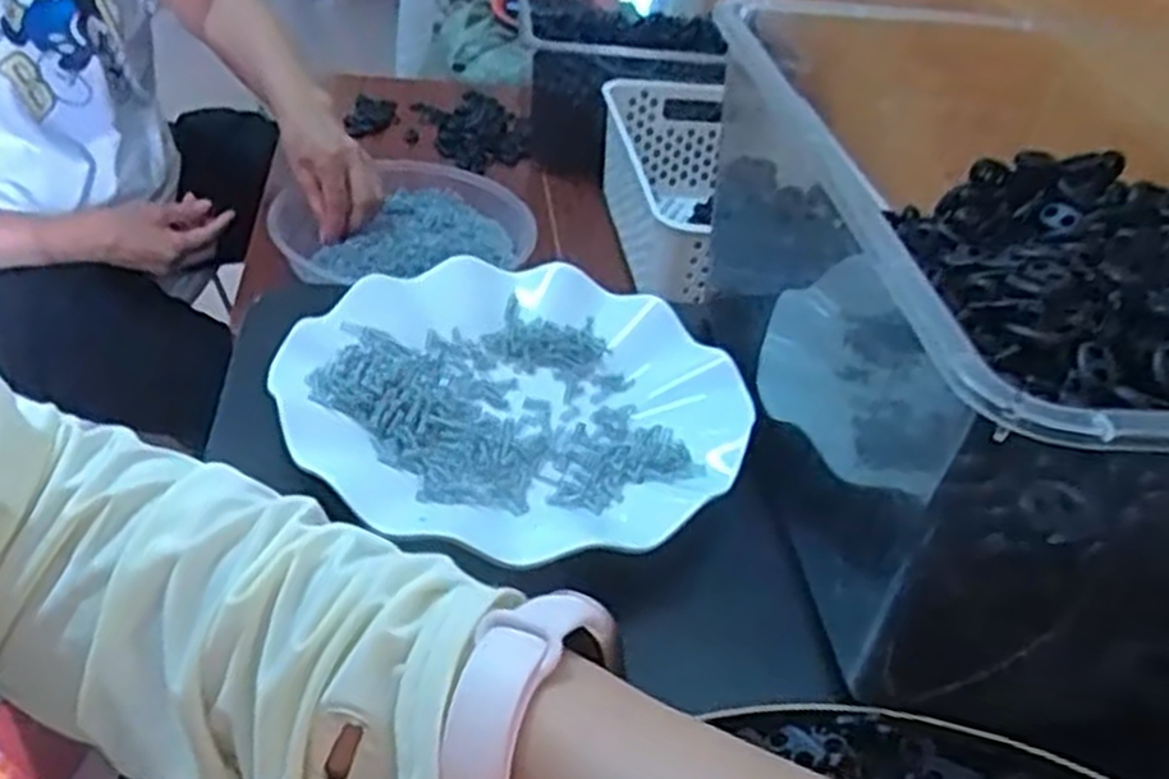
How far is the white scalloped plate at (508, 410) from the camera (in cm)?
42.8
